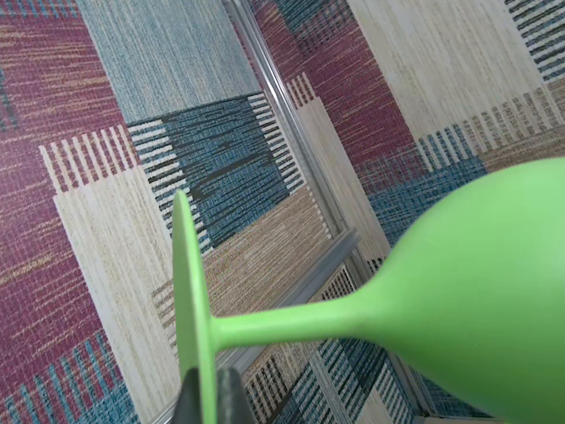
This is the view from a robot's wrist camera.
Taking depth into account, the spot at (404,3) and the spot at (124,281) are 63.4 centimetres apart.
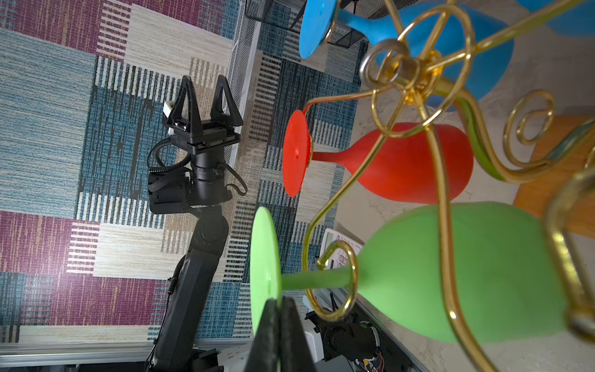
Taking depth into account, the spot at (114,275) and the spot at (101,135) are 35.9 centimetres apart.
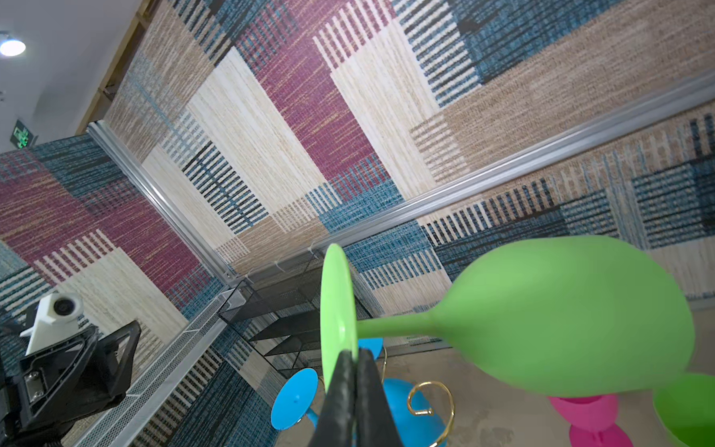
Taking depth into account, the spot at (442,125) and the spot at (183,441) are 91.2 centimetres apart.
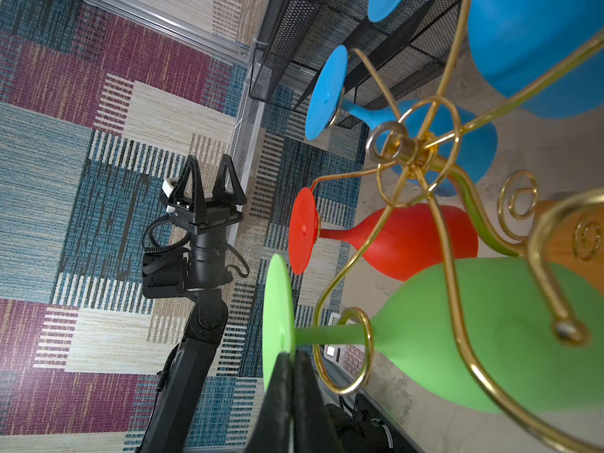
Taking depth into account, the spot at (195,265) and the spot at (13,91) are 59.4 centimetres apart.
